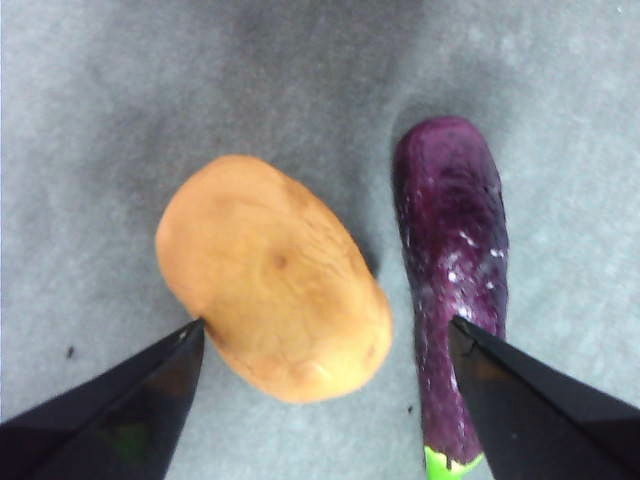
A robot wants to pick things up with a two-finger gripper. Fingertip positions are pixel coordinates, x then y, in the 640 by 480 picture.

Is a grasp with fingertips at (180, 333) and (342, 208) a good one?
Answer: Yes

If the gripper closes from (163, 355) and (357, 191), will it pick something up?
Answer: Yes

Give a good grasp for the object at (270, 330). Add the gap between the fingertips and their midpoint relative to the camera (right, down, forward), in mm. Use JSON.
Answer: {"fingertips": [[177, 347], [358, 213]], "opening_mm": 81, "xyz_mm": [-20, 13, 164]}

